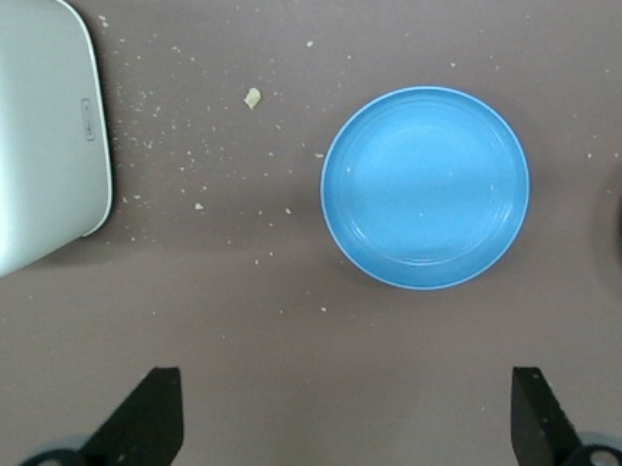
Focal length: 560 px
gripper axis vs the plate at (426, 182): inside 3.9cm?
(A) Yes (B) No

(B) No

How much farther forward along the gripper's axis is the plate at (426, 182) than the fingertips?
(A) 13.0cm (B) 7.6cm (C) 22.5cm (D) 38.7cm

(D) 38.7cm

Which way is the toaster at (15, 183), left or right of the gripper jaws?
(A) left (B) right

(A) left

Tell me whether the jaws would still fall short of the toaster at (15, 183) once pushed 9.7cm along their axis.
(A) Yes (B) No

(A) Yes

